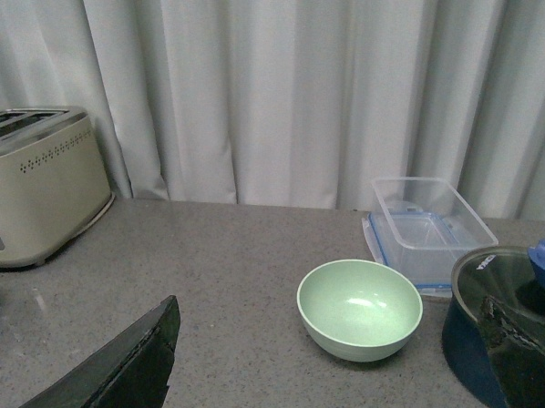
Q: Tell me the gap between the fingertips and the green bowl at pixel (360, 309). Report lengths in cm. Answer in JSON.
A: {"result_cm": 35.5}
